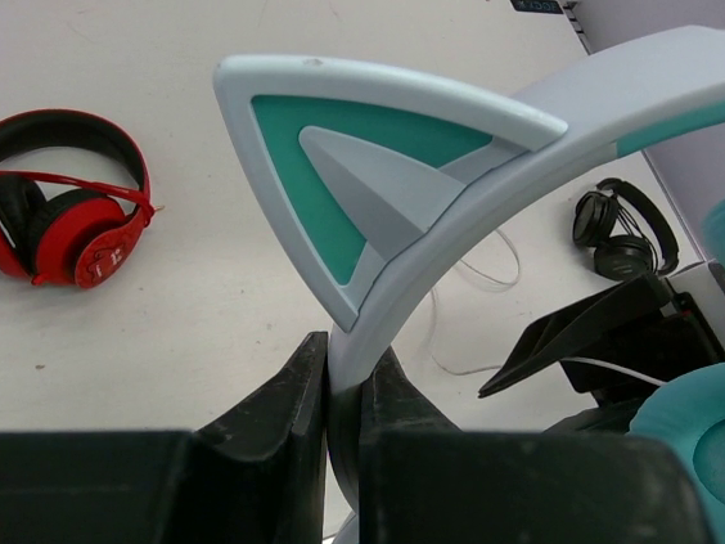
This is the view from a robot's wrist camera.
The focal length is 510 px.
Determine whether the spot at pixel [636, 314] is positioned at a distance of less than 10 cm from the camera. Return a boolean. False
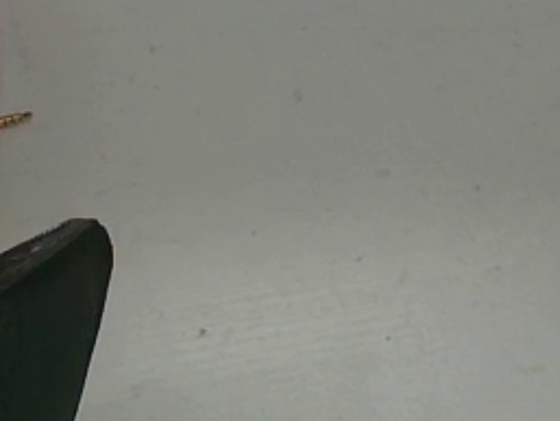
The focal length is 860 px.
Determine whether the spot at pixel [14, 341] is positioned at a distance of less than 30 cm from the camera. Return a boolean. True
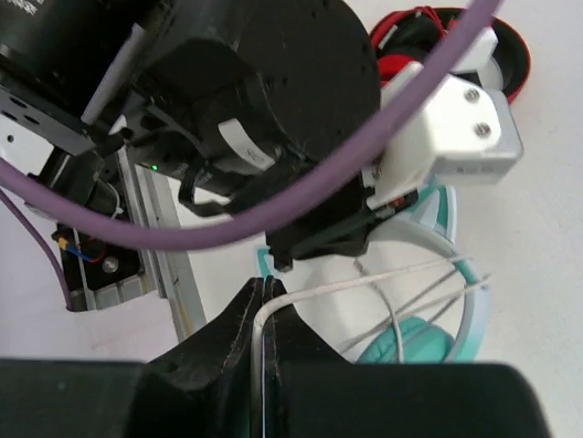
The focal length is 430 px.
Determine whether the spot at pixel [264, 48] is positioned at a distance of less than 6 cm from the camera. Return a boolean. False
